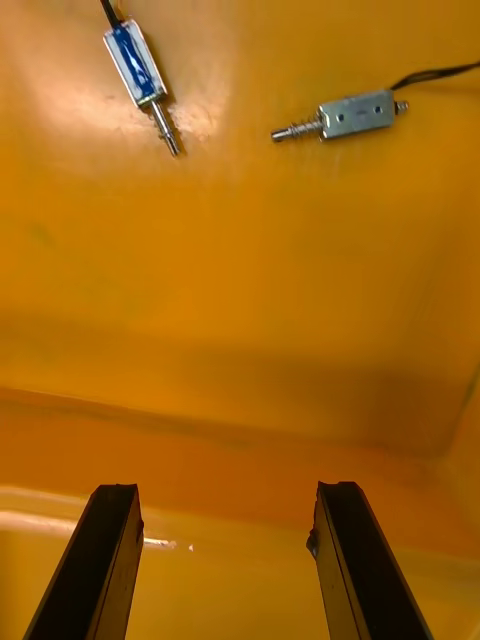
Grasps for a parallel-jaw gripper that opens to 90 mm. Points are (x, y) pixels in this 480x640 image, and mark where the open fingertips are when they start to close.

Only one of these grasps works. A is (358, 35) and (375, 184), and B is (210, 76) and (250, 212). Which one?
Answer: A

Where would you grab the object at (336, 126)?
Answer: [[322, 77], [332, 165]]

